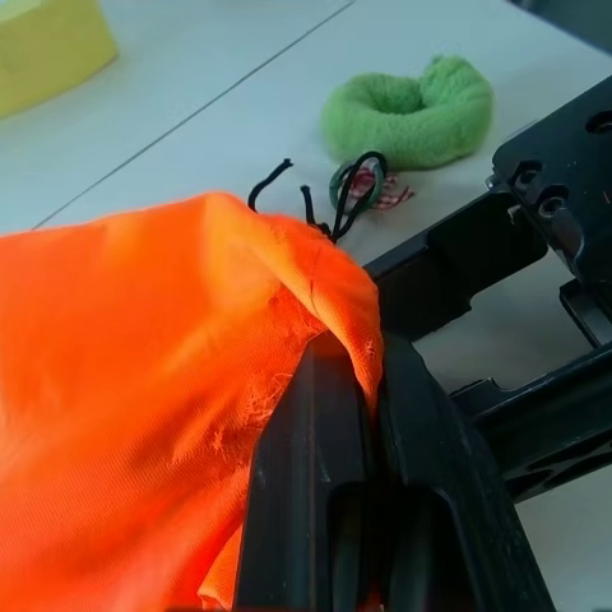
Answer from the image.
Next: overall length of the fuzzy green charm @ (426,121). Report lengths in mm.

72 millimetres

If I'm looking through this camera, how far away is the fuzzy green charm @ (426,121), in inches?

8.1 inches

